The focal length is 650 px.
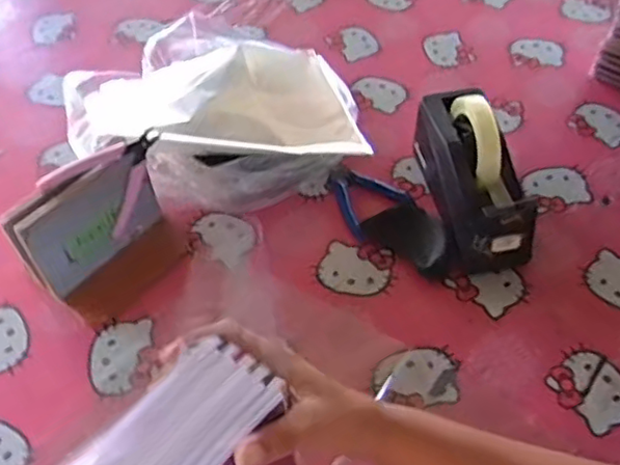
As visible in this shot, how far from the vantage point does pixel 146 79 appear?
0.862m

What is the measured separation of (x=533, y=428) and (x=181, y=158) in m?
0.481

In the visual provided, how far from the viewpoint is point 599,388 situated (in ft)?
2.041

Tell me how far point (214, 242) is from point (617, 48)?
1.958 feet

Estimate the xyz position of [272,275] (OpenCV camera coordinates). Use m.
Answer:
(-0.041, 0.048, 0.712)

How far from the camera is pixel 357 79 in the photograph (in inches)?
36.78

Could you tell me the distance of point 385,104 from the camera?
88.8cm

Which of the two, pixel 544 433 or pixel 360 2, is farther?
pixel 360 2

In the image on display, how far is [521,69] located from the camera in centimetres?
92.4

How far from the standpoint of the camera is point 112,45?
0.981 m

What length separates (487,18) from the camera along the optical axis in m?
1.018

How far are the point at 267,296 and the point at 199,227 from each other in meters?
0.121

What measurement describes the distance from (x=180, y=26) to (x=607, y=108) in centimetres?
58.2

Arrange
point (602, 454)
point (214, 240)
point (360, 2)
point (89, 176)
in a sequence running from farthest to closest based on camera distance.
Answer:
point (360, 2) > point (214, 240) > point (89, 176) > point (602, 454)

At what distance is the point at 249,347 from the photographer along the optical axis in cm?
37.6

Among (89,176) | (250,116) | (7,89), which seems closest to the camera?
(89,176)

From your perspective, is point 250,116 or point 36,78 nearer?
point 250,116

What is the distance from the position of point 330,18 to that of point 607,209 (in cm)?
51.6

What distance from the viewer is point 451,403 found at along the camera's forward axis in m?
0.615

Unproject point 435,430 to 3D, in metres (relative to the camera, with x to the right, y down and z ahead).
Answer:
(0.079, 0.125, 0.402)

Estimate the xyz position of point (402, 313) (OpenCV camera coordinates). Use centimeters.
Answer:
(9.8, 8.6, 67.8)

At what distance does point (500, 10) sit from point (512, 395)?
0.672 m

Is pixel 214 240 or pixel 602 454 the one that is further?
pixel 214 240
